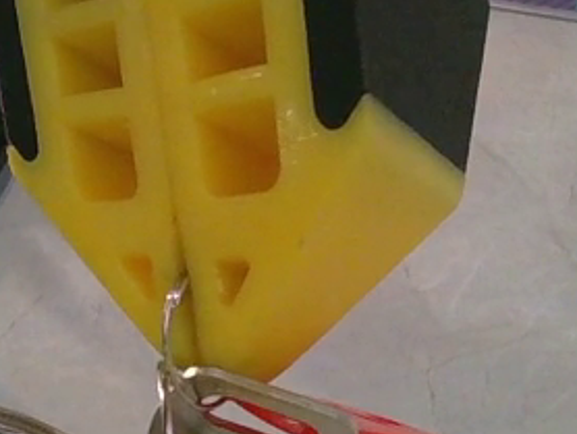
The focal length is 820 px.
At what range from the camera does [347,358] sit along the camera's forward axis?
38.6 cm

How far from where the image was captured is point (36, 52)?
10.0cm

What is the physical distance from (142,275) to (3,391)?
0.899ft

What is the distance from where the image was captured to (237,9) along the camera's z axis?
0.089 metres

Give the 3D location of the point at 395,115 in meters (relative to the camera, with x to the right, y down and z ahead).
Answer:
(0.011, -0.011, 0.089)

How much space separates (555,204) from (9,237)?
0.300 metres

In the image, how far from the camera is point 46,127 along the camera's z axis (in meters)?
0.102

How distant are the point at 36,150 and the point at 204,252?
2.7 cm

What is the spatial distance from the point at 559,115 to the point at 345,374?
10.03 inches

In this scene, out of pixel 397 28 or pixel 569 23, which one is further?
pixel 569 23

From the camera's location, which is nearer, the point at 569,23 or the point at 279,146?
the point at 279,146

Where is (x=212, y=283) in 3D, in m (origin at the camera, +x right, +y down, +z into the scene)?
(-0.009, 0.008, 0.095)

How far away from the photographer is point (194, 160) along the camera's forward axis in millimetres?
93

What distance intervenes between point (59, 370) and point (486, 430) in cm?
19.0

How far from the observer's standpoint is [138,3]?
93 millimetres

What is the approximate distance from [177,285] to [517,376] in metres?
0.325

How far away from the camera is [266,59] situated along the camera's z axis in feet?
0.287

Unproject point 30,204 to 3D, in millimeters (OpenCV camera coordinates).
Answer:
(-138, -7, 422)

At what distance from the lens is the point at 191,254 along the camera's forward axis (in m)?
0.096

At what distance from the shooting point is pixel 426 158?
97 millimetres
